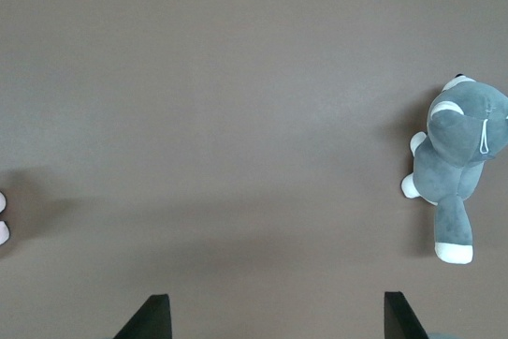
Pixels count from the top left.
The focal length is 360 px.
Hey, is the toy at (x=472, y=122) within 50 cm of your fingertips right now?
Yes

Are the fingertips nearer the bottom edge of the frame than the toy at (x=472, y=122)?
Yes

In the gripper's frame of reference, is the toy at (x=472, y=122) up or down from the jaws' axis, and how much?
Up by 8.1 cm

